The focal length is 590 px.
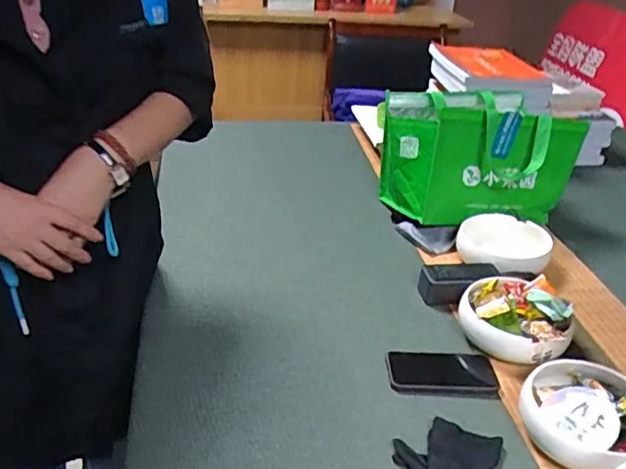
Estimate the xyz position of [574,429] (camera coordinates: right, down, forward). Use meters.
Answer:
(0.306, 0.229, 0.695)

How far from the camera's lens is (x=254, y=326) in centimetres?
90.0

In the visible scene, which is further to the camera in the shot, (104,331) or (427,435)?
(104,331)

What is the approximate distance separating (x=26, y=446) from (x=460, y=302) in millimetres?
723

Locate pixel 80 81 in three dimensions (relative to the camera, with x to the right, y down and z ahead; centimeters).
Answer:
(-30.8, -20.3, 77.0)

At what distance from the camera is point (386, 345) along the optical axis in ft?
2.832

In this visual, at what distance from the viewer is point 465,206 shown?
3.710 ft

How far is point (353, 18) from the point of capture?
2118 millimetres

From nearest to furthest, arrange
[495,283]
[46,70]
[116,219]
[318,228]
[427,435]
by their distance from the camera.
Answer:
[46,70] < [427,435] < [116,219] < [495,283] < [318,228]

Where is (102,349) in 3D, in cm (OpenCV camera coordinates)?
(-30.7, 16.8, 83.4)

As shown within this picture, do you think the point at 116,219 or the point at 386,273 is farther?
the point at 386,273

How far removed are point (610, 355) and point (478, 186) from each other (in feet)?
1.252

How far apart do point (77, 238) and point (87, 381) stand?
0.972ft

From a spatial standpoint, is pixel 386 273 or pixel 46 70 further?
pixel 386 273

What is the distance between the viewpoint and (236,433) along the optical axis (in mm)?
716

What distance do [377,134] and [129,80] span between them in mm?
890

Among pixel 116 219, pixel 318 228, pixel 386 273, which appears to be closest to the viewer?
pixel 116 219

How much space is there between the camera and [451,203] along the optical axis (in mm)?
1121

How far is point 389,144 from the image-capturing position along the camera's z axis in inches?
45.98

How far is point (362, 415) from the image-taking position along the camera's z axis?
75.3 cm

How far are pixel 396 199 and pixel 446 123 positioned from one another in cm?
20.8

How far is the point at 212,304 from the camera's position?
941mm

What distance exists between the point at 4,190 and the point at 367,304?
1.870ft
